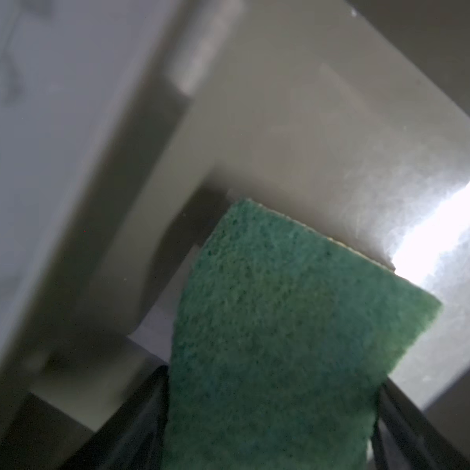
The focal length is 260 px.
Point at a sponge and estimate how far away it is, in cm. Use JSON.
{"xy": [288, 325], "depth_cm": 7.6}
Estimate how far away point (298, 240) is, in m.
0.07
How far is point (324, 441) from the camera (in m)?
0.08
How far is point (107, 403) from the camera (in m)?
0.12
